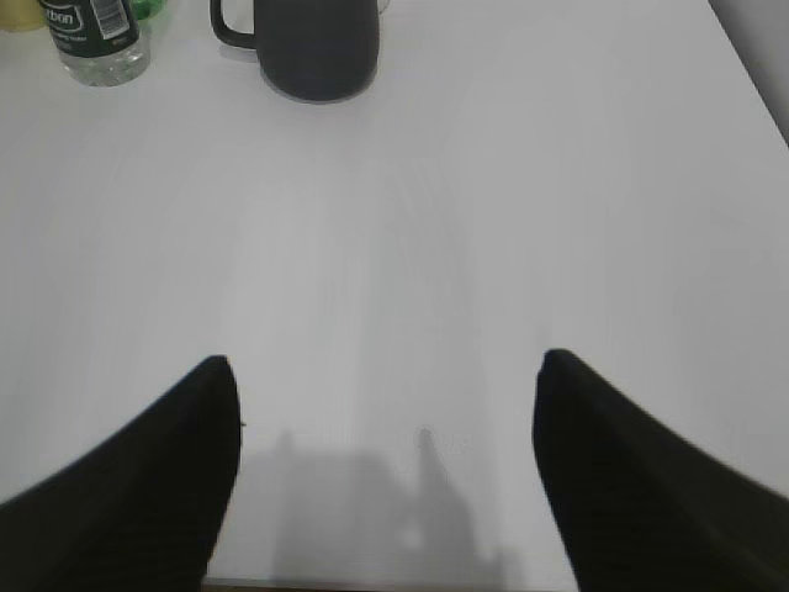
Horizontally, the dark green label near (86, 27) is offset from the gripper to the left.
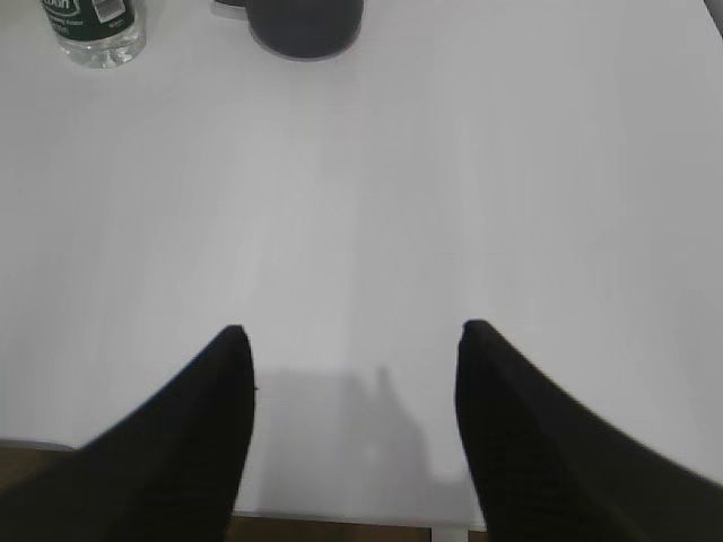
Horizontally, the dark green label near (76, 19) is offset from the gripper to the left.
